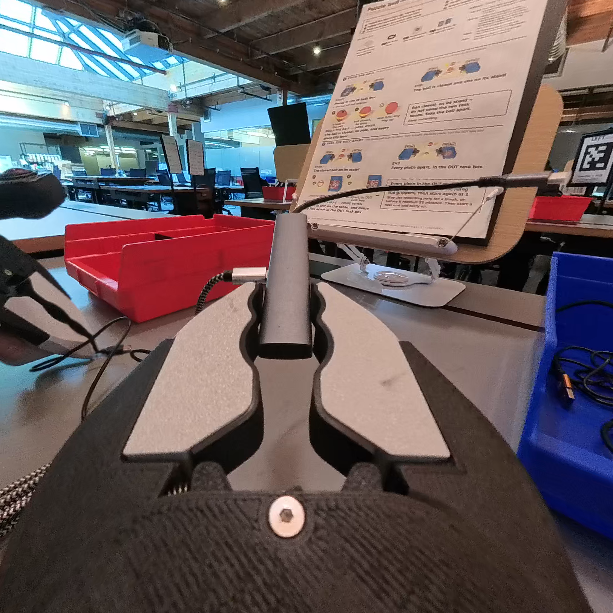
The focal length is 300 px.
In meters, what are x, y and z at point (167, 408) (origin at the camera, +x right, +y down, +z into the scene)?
(-0.033, 0.024, 0.070)

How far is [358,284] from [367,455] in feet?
1.611

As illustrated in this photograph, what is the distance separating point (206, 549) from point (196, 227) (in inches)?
24.91

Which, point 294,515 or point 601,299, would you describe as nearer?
point 294,515

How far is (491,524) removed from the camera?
0.055 metres

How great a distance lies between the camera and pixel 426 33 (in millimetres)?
486

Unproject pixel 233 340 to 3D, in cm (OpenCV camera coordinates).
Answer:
(-2.3, 1.0, 9.2)

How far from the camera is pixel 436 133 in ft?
1.434

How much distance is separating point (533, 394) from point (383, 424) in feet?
0.441

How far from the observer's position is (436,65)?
0.463 metres

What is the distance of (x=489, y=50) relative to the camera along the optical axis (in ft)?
1.414

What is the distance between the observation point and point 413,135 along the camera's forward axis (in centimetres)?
45.2

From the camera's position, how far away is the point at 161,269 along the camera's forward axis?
368 mm

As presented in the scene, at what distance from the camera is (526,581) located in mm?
47

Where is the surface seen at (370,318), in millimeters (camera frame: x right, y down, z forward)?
(21, 4, 106)

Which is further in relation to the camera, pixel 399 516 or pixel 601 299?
pixel 601 299

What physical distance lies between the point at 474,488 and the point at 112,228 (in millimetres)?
584

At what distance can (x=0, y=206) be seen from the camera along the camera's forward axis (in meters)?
0.196

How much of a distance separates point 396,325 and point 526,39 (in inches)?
16.00

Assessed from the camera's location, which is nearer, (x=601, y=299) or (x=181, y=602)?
(x=181, y=602)

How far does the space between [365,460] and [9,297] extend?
303mm
